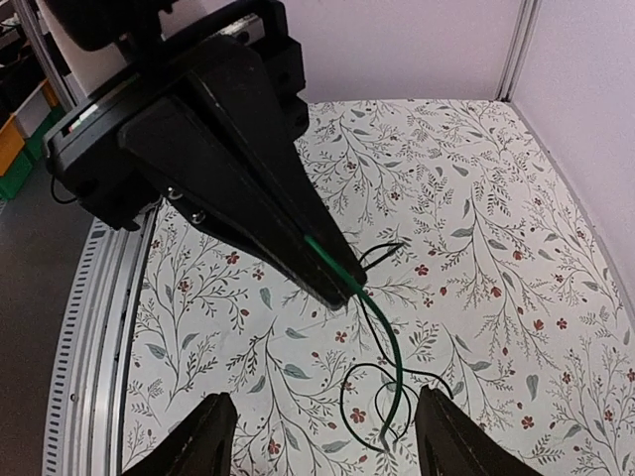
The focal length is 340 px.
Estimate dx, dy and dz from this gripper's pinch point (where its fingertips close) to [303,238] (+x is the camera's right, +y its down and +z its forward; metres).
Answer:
(-0.006, -0.052, -0.004)

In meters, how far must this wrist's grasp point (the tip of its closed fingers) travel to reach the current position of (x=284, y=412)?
0.274

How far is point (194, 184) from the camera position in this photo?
0.276 feet

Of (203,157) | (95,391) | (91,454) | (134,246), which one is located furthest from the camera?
(134,246)

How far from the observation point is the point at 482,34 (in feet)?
1.882

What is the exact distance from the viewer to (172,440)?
0.065 metres

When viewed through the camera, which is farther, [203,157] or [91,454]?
[91,454]

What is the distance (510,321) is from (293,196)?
0.392 m

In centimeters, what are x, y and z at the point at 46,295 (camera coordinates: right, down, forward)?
(-43.8, 9.5, 41.5)

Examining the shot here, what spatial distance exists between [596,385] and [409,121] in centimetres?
53.9

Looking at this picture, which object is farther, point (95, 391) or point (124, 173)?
point (95, 391)

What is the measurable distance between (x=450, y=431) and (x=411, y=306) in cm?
33.6

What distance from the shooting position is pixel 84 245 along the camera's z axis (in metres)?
0.467

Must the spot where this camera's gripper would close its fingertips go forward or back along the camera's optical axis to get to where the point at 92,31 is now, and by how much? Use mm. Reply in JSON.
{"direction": "back", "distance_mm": 40}

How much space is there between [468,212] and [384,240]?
0.143 meters

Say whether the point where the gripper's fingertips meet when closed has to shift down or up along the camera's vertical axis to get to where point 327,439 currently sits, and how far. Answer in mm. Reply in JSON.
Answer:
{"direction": "down", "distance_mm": 160}

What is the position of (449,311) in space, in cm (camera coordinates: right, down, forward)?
(16.0, 9.3, 38.5)

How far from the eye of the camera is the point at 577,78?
440 mm

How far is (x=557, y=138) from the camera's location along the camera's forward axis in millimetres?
539

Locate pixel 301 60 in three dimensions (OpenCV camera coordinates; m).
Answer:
(-0.007, -0.073, 0.129)

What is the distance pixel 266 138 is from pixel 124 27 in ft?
0.156

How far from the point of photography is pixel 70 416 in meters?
0.311

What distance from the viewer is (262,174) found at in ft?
0.288

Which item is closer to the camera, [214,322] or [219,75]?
[219,75]

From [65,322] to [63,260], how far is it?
12.0 centimetres

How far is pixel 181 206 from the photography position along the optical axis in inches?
4.64

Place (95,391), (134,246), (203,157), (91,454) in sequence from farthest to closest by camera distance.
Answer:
(134,246) > (95,391) > (91,454) > (203,157)
